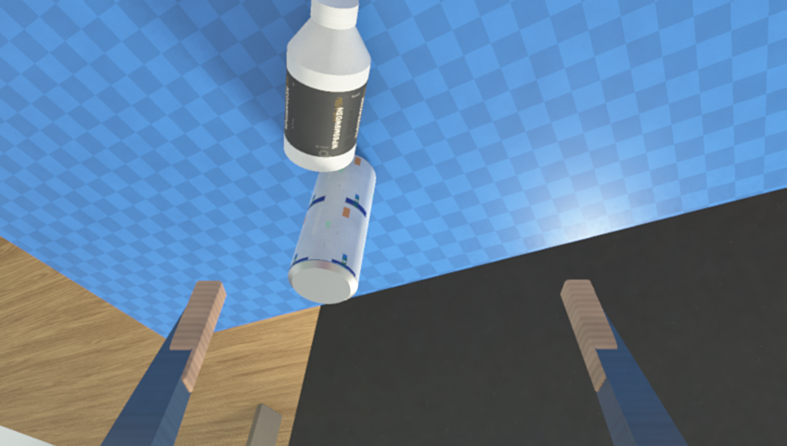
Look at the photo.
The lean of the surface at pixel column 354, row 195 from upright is 0 degrees.
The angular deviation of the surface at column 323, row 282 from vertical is 90 degrees.
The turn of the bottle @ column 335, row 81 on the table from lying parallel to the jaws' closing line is 78 degrees.
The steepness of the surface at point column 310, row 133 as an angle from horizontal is 8 degrees.
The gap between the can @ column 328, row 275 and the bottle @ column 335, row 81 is 2cm.
